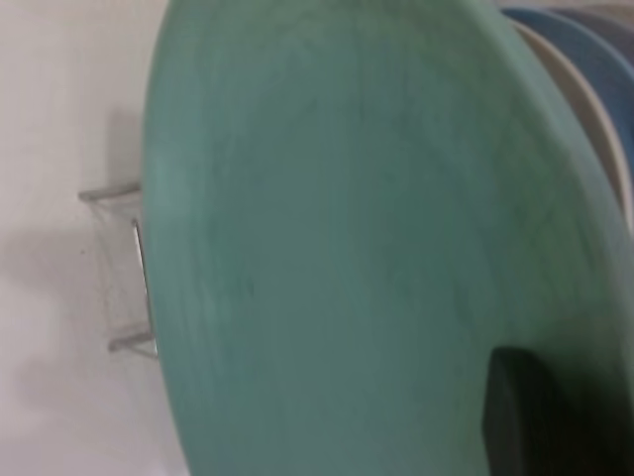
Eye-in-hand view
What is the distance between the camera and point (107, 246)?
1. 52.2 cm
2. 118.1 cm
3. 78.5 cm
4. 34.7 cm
4. 34.7 cm
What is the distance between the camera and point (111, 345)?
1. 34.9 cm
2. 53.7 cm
1. 34.9 cm
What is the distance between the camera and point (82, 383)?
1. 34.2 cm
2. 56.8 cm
1. 34.2 cm
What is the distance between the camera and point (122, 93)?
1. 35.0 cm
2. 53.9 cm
1. 35.0 cm
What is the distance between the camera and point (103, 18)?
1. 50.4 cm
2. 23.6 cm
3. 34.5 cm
3. 34.5 cm
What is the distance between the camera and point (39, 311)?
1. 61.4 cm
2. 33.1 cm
2. 33.1 cm
